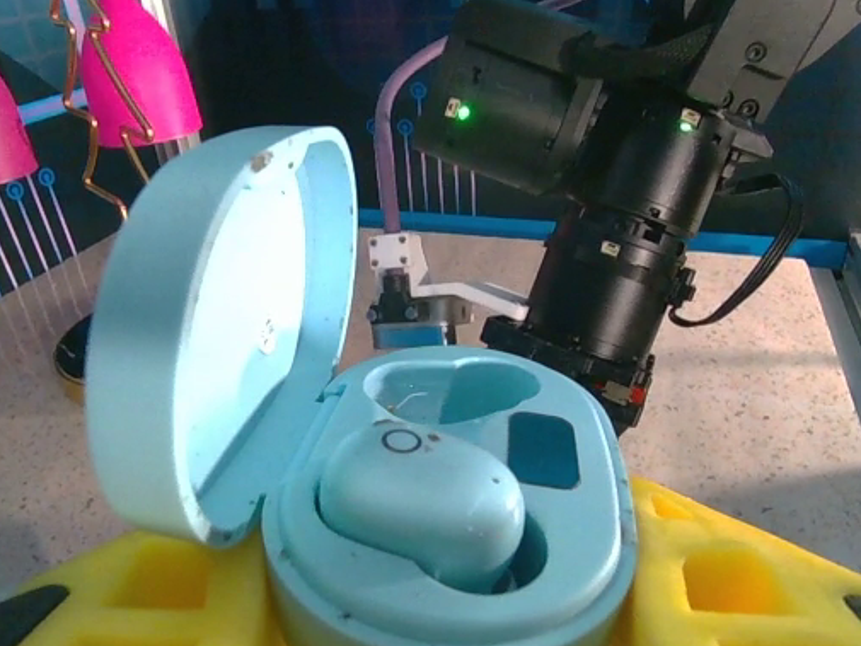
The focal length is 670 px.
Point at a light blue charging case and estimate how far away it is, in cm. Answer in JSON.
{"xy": [445, 631], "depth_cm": 6.0}
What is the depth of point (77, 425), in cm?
43.8
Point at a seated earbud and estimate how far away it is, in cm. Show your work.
Location: (416, 501)
Edges: (333, 453), (519, 543)
Span in the image = sqrt((519 - 333)^2 + (543 - 453)^2) = 207 px
Physical span: about 2.2 cm
Depth = focal length * physical span / span in the image = 670 * 2.2 / 207 = 7.1 cm
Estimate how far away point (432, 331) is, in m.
0.294
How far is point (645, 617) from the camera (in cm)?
6.4
